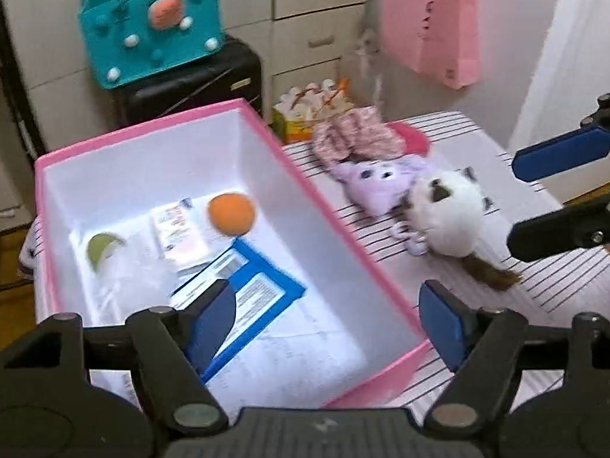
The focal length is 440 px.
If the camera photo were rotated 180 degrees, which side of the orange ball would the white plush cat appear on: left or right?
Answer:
left
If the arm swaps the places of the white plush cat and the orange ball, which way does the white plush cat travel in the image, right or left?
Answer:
left
